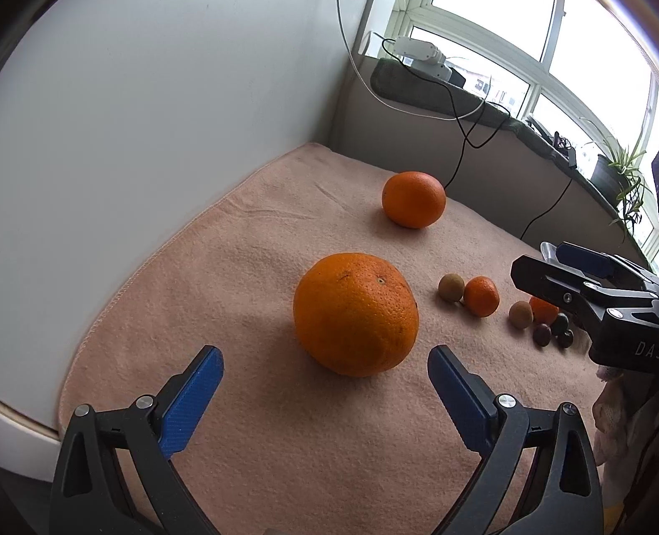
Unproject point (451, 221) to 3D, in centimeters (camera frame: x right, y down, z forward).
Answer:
(16.4, -6.3, 31.5)

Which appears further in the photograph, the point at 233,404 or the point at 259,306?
the point at 259,306

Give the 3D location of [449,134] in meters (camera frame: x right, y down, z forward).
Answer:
(0.237, -0.265, 0.418)

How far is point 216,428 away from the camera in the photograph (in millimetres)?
99

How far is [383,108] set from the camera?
0.433 metres

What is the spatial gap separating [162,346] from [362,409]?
119 millimetres

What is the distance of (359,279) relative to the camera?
0.398 feet

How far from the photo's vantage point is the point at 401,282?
0.439ft

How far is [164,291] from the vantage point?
14.3cm

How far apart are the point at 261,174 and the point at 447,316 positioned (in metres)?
0.237

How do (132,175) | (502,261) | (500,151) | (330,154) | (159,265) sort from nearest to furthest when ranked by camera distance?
(132,175), (159,265), (502,261), (330,154), (500,151)

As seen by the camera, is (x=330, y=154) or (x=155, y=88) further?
(x=330, y=154)

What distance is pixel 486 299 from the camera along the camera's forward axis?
0.615 ft

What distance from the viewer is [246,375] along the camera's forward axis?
123 mm

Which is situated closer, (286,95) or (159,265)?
(159,265)

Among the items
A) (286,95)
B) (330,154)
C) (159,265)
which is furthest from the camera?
(330,154)

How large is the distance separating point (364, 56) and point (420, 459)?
0.588 metres

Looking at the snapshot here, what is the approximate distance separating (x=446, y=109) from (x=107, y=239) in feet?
1.764

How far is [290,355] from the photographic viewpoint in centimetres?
13.9

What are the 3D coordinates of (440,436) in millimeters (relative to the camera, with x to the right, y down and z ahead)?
(67, 100, 118)

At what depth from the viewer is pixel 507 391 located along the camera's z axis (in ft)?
0.482

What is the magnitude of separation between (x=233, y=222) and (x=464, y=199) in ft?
1.561

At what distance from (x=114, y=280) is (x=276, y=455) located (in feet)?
0.458
